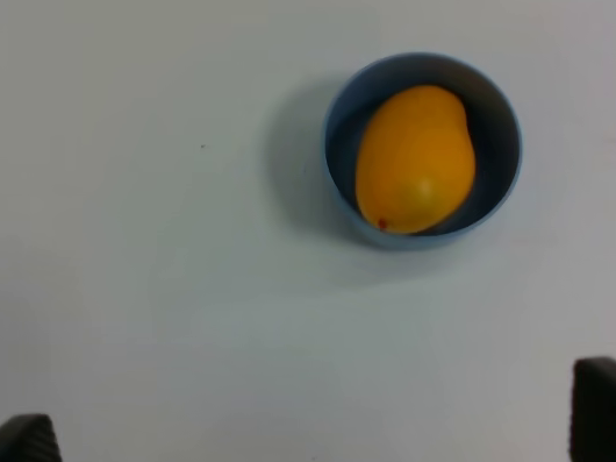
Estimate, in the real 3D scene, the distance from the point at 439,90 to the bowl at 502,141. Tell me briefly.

The point at 439,90 and the bowl at 502,141 sit about 4.9 centimetres from each other.

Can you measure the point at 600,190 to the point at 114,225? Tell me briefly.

As the crow flies, the point at 600,190 to the point at 114,225 is 30.5 centimetres.

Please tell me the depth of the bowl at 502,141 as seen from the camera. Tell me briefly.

The camera is separated from the bowl at 502,141 by 42.0 centimetres.

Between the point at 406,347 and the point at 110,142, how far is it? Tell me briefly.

Measured point to point, the point at 110,142 and the point at 406,347 are 22.6 centimetres apart.

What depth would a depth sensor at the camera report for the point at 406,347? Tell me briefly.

Along the camera's viewing axis, the point at 406,347 is 42.1 centimetres out.

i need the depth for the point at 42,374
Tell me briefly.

Looking through the camera, the point at 42,374 is about 41.5 centimetres away.

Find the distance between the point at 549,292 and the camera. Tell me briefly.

The camera sees the point at 549,292 at a depth of 43.1 centimetres.

